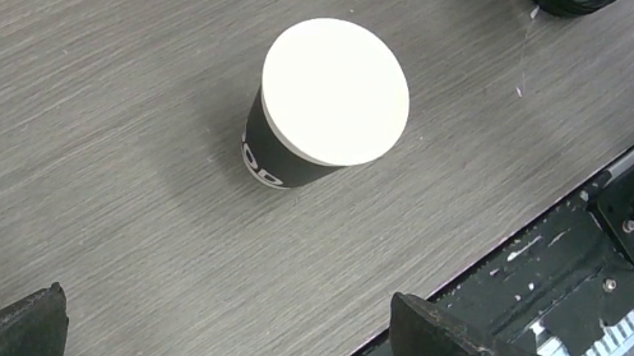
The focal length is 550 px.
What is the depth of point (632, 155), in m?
0.496
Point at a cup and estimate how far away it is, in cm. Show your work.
Location: (328, 116)
Opposite edges: (259, 89), (402, 131)
Span in pixels = sqrt((402 - 259)**2 + (131 - 89)**2) = 149 px
Real span ~ 8.6 cm
Distance = focal length * real span / span in pixels = 550 * 8.6 / 149 = 31.7 cm
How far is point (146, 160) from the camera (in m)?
0.392
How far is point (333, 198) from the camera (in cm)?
42.0
